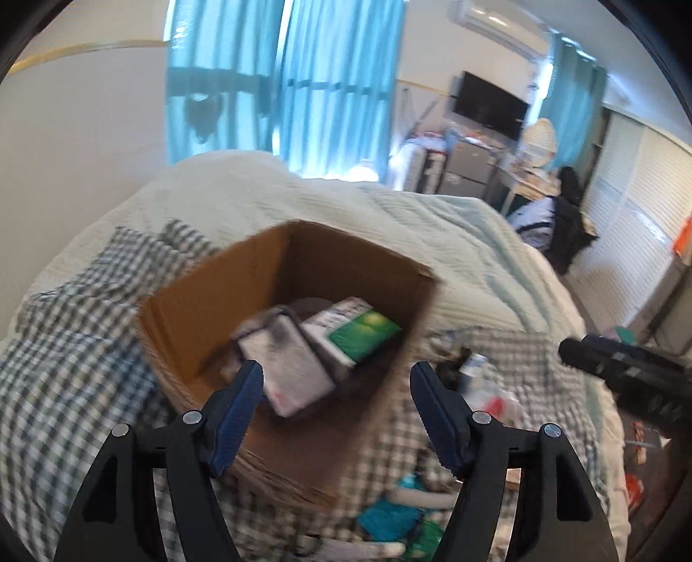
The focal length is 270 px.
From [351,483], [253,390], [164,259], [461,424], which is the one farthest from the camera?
[164,259]

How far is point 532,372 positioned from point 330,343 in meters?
0.381

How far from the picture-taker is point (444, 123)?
5.841ft

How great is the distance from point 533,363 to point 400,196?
58.5cm

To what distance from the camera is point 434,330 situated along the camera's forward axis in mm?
412

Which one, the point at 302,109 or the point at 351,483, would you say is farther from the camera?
the point at 302,109

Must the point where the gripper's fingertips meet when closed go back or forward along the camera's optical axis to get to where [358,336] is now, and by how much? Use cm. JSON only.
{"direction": "forward", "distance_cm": 16.8}

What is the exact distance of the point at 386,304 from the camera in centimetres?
35.2

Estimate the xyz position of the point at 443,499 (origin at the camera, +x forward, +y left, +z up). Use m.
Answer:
(0.229, -0.125, -0.240)

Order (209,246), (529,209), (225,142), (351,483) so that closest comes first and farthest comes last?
(351,483), (209,246), (225,142), (529,209)

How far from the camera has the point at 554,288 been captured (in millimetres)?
595

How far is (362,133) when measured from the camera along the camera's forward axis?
196.3 cm

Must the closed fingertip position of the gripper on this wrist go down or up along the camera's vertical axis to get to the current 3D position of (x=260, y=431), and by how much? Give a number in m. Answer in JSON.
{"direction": "down", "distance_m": 0.116}

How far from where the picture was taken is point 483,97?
4.995 ft

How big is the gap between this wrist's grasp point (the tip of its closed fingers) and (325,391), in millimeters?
160

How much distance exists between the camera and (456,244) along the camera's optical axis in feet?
1.995

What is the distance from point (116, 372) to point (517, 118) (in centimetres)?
282.7

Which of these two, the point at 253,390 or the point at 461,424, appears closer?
the point at 461,424

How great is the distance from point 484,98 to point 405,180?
3.664 ft

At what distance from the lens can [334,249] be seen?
0.357 metres

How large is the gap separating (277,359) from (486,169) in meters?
2.206

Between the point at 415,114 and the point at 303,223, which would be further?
the point at 415,114

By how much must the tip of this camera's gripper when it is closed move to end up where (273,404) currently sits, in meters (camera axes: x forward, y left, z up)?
(0.125, 0.066, -0.077)

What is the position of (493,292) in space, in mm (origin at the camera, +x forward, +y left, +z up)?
(503, -334, 9)

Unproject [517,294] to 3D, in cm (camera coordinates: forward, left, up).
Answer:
(48.7, -39.2, 0.4)

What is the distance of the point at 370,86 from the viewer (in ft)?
5.464

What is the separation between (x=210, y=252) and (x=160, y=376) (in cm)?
29.3
